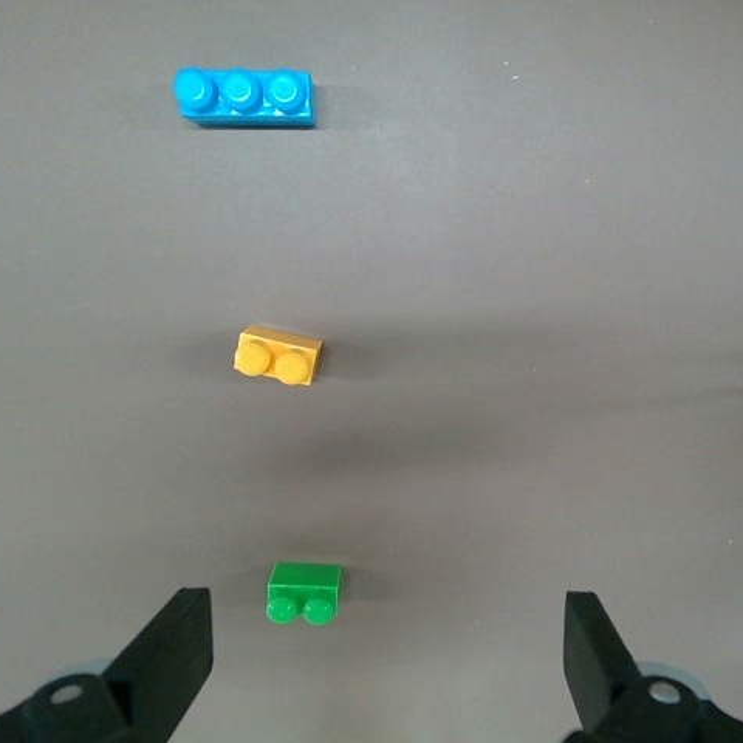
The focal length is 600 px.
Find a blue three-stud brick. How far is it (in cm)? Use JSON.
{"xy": [212, 96], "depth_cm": 43.0}
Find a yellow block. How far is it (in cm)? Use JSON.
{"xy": [267, 352], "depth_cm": 47.2}
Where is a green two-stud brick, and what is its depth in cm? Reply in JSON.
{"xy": [305, 588], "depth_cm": 53.7}
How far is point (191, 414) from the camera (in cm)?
52.8
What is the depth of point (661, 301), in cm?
53.2
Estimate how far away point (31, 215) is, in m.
0.48
